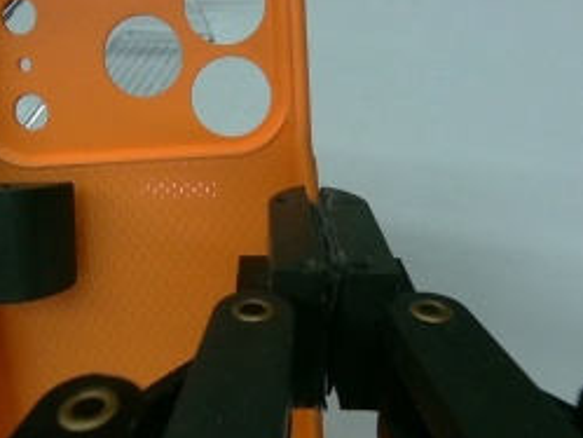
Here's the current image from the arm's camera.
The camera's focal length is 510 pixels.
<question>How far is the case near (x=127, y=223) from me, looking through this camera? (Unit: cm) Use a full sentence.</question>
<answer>Along the camera's viewing axis, the case near (x=127, y=223) is 9.5 cm out.</answer>
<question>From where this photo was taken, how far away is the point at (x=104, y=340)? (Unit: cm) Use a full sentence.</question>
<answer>The distance from the camera to the point at (x=104, y=340) is 9.9 cm.</answer>
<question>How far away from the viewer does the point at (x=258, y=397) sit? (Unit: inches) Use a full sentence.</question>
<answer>The point at (x=258, y=397) appears at a camera distance of 2.1 in.</answer>
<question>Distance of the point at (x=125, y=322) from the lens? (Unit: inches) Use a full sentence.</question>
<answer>The point at (x=125, y=322) has a depth from the camera of 3.9 in.</answer>
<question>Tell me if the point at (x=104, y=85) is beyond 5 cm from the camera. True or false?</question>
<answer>True</answer>
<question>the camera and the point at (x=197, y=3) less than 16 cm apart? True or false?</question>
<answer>False</answer>
